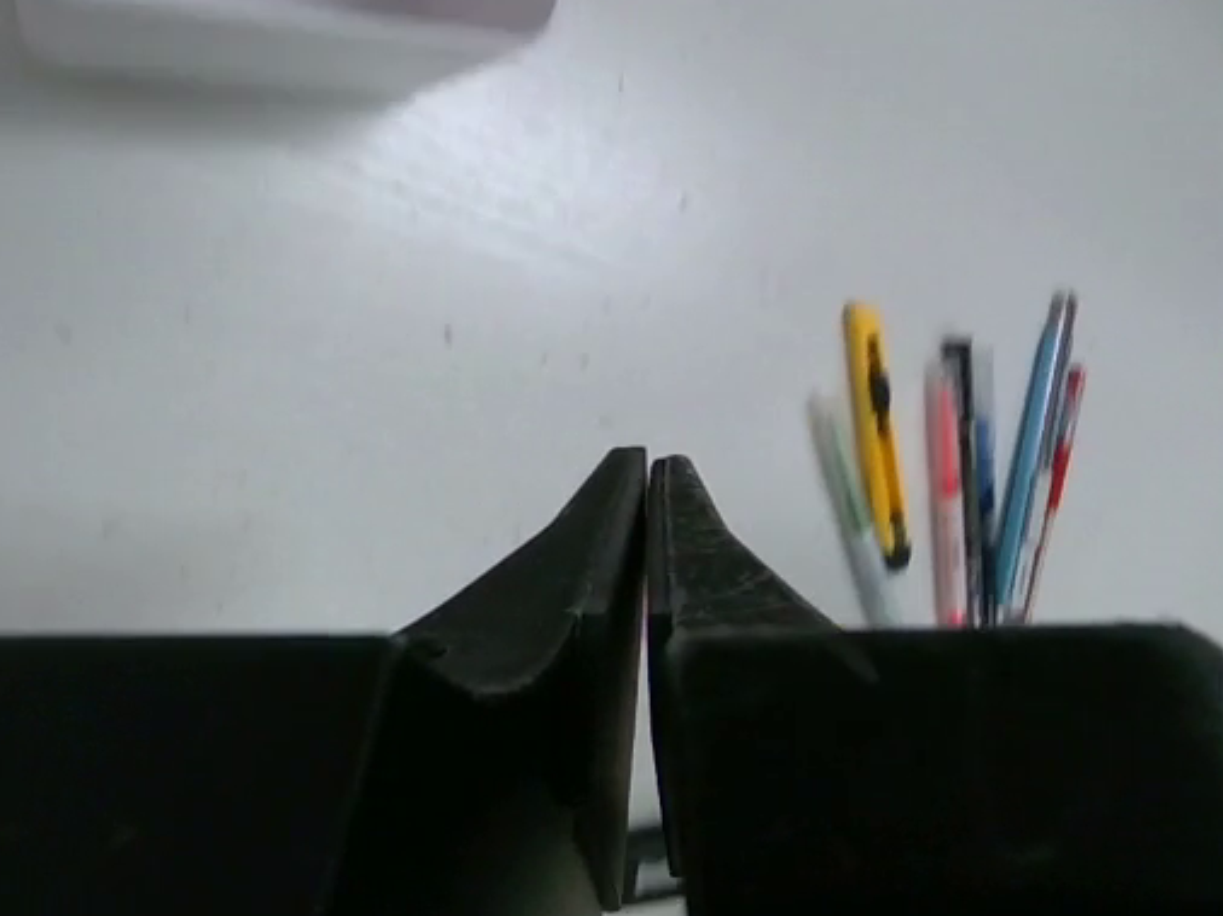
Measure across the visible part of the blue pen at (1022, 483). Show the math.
Physical span ≈ 13.6 cm
Endpoints: (997, 592), (1066, 293)
Apparent span = √((1066 − 997)² + (592 − 293)²) = 307 px
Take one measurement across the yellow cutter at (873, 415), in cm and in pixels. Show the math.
Physical span ≈ 10.1 cm
Endpoints: (859, 302), (892, 568)
Apparent span = √((892 − 859)² + (568 − 302)²) = 268 px
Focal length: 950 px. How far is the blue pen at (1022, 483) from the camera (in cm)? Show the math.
Distance = focal length × physical span ÷ apparent span = 950 × 13.6 ÷ 307 = 42.1 cm
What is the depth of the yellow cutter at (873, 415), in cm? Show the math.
Distance = focal length × physical span ÷ apparent span = 950 × 10.1 ÷ 268 = 35.8 cm
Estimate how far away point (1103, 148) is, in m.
0.443
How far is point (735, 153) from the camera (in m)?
0.316
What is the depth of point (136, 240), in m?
0.216
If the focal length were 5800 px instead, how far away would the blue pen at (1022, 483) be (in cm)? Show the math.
Distance = focal length × physical span ÷ apparent span = 5800 × 13.6 ÷ 307 = 256.9 cm
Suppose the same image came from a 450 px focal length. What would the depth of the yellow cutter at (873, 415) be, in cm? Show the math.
Distance = focal length × physical span ÷ apparent span = 450 × 10.1 ÷ 268 = 17.0 cm
